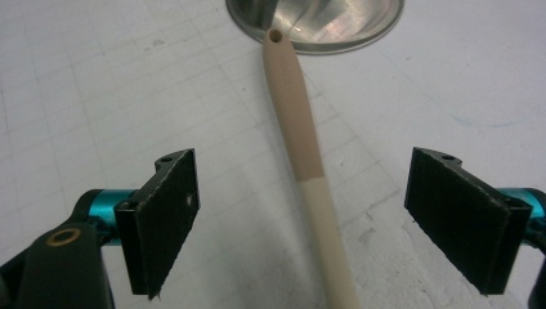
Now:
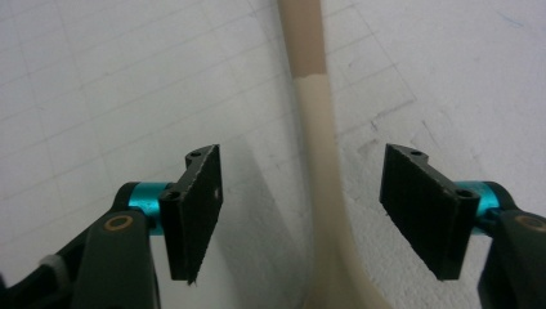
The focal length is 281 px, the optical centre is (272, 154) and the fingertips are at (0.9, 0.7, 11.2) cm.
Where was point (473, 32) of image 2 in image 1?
[435, 131]
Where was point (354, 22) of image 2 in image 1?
[341, 128]
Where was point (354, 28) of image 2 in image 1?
[341, 134]
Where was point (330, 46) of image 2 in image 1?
[323, 150]
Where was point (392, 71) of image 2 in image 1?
[376, 167]
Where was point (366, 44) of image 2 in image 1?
[352, 146]
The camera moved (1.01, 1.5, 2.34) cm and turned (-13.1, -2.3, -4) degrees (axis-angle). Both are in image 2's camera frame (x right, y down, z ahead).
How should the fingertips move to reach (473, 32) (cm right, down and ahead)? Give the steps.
Match in image 1: (435, 131)
Lens distortion: small
Without the rotation = (435, 131) rotated by (13.1, 2.3, 4) degrees = (461, 75)
Parallax in y = 75 - 32 = 43 px
Pixels from centre = 75 - 154 = -79 px
Depth = (focal length * move down - pixels from centre * move ahead) / parallax = (281 * 1.5 - (-79) * 2.34) / 43 = (421.5 - (-184.86)) / 43 = 606.36 / 43 = 14.1 cm
Right of the camera = (x - centre x) * depth / focal length = (473 - 272) * 14.1 / 281 = 10.1 cm
Down from the camera = (y - centre y) * depth / focal length = (32 - 154) * 14.1 / 281 = -6.1 cm
Offset = (right, down, depth) - fingertips = (10.1, -6.1, 14.1) - (0.9, 0.7, 11.2) = (9.2, -6.8, 2.9) cm
Between the fingers? no
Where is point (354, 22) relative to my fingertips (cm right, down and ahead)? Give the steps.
Match in image 1: (341, 128)
Lens distortion: small
Without the rotation = (341, 128) rotated by (13.1, 2.3, 4) degrees = (361, 66)
Parallax in y = 66 - 22 = 44 px
Pixels from centre = 66 - 154 = -88 px
Depth = (focal length * move down - pixels from centre * move ahead) / parallax = (281 * 1.5 - (-88) * 2.34) / 44 = (421.5 - (-205.92)) / 44 = 627.42 / 44 = 14.3 cm
Right of the camera = (x - centre x) * depth / focal length = (354 - 272) * 14.3 / 281 = 4.2 cm
Down from the camera = (y - centre y) * depth / focal length = (22 - 154) * 14.3 / 281 = -6.7 cm
Offset = (right, down, depth) - fingertips = (4.2, -6.7, 14.3) - (0.9, 0.7, 11.2) = (3.3, -7.4, 3.1) cm
Between the fingers? no
